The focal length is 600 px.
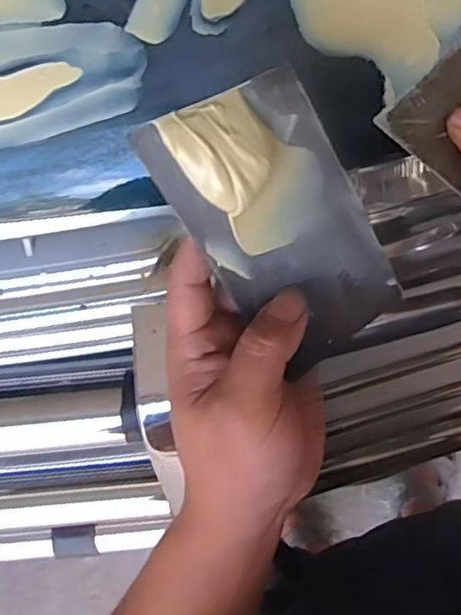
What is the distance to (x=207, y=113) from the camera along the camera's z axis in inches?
9.15

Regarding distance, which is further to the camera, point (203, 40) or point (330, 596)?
point (330, 596)

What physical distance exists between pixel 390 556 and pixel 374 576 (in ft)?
0.066

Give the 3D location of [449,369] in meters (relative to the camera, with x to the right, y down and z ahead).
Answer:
(0.209, 0.058, 0.561)

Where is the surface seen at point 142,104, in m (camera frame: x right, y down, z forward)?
(-0.047, -0.110, 0.319)

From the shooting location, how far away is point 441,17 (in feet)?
1.025

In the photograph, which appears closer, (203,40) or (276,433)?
(276,433)

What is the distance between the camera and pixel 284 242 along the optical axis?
0.871ft

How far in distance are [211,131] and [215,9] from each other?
0.121 meters

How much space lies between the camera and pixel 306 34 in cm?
31.5

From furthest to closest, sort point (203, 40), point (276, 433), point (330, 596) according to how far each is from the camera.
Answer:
point (330, 596), point (203, 40), point (276, 433)

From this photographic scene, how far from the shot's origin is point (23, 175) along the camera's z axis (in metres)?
0.335

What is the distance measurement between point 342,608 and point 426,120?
395 millimetres

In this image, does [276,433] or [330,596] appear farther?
[330,596]

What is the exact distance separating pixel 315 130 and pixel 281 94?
22mm

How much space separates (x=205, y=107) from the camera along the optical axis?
0.766 ft

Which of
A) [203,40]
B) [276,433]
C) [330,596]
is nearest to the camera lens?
[276,433]

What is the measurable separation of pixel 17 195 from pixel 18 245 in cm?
13.1

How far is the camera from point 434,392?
22.35 inches

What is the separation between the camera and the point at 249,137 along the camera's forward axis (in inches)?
9.19

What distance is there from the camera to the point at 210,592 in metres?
0.280

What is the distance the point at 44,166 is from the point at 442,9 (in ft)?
0.774

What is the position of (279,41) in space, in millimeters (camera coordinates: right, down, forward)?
(27, -143, 311)
